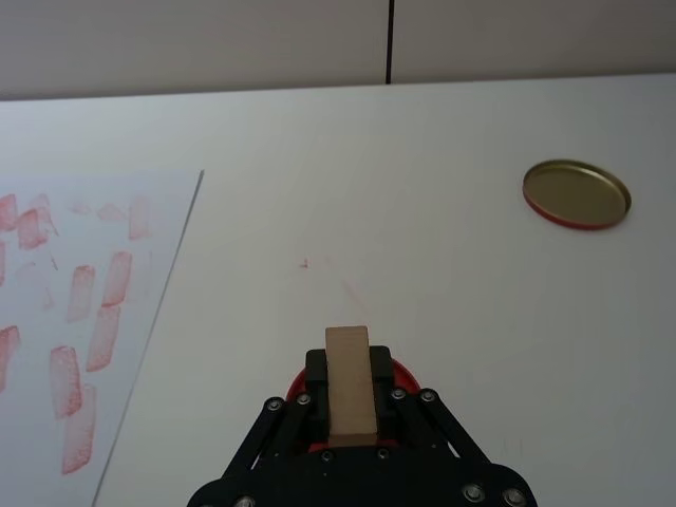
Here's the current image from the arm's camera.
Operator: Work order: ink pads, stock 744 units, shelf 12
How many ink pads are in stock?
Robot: 744 units
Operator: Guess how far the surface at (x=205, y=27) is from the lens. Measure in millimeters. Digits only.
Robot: 337
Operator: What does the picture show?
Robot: A black gripper holds a wooden block over a red object on a white table, with a round gold-coloured lid to the right and a sheet of paper with red marks to the left.
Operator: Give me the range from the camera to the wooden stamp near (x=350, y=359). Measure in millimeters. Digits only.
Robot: 156
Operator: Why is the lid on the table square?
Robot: It isn't; the lid is round.
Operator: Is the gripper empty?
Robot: No, it is holding a wooden block.
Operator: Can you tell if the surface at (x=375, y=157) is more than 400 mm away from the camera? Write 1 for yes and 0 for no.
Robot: 0
